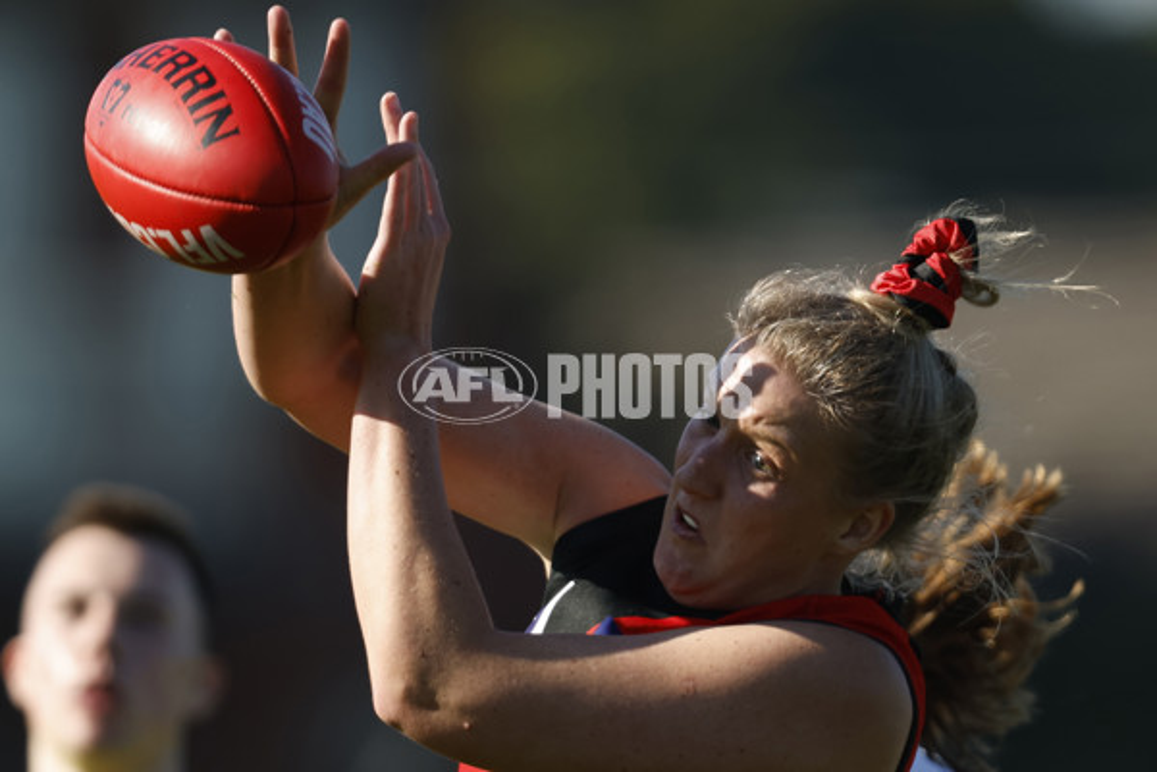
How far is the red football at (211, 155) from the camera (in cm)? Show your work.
Endpoints: (84, 155), (337, 155)
Physical span ≈ 18.8 cm
Span in the image = 337 - 84 = 253 px
Focal length ≈ 16100 px
Distance from the camera = focal length × physical span / span in the image = 16100 × 18.8 / 253 = 1196.4 cm
